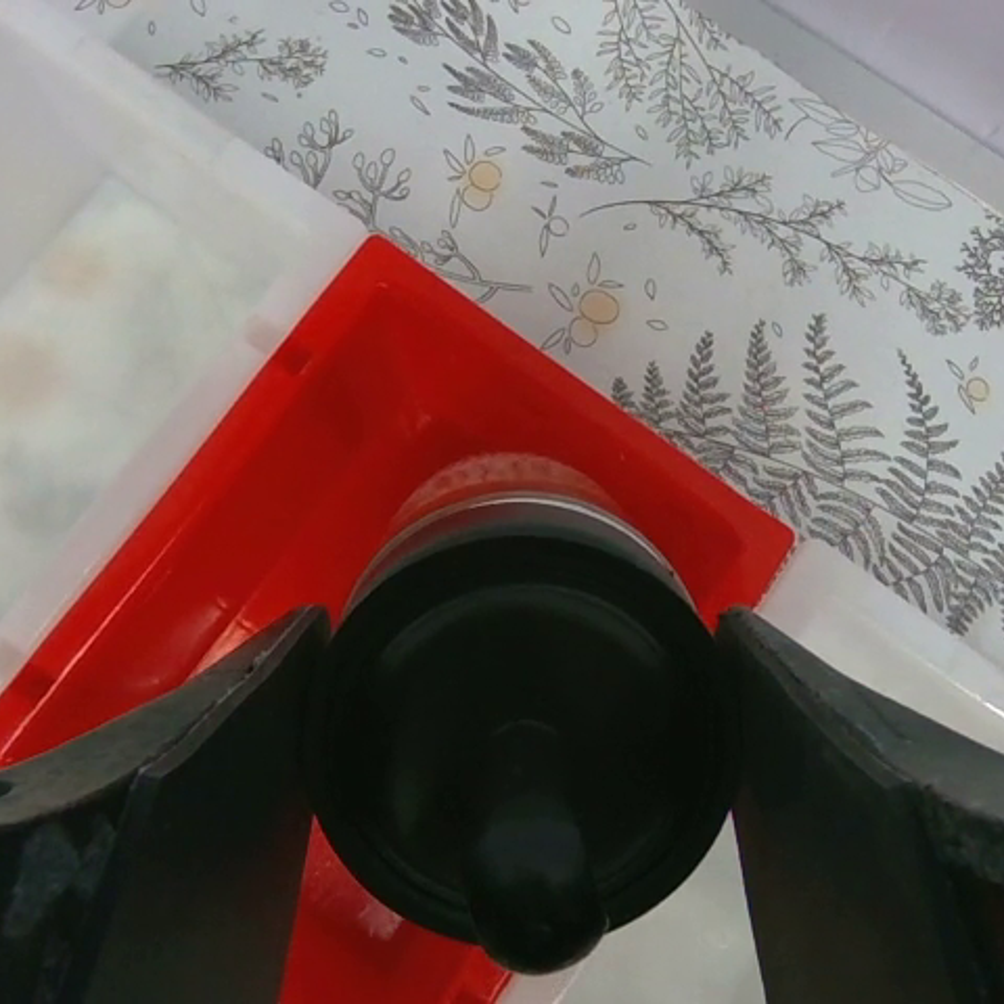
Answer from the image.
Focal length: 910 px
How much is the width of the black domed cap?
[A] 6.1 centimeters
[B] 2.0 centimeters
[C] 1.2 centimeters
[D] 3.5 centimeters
[A] 6.1 centimeters
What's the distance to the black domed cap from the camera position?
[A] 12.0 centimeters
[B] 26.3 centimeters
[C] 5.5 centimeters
[A] 12.0 centimeters
